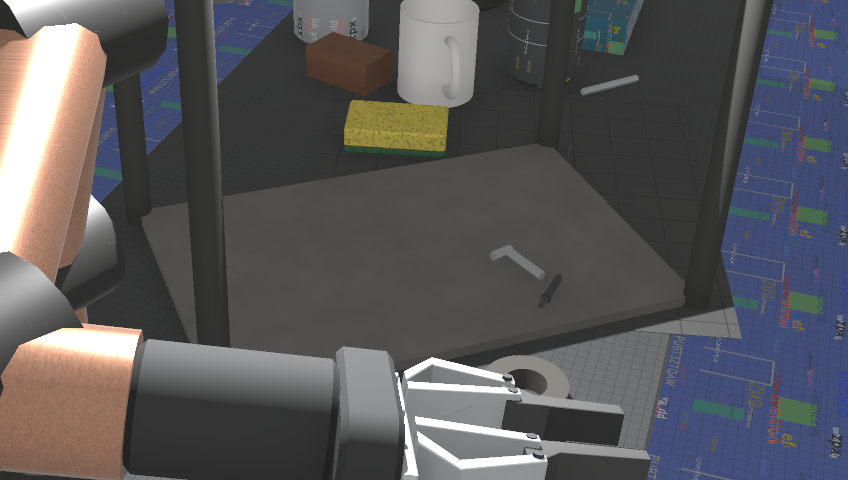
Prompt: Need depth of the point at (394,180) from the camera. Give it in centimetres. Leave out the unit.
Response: 115

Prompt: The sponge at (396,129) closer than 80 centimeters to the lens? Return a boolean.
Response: False

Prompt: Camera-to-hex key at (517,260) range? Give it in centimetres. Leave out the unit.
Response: 104

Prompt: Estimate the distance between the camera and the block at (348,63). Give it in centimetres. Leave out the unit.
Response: 130

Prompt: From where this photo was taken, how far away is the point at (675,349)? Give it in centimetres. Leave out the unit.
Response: 221

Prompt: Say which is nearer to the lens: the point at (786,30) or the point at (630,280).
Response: point at (630,280)

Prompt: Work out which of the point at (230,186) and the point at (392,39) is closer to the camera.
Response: point at (230,186)

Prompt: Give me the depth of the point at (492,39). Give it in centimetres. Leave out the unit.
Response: 144

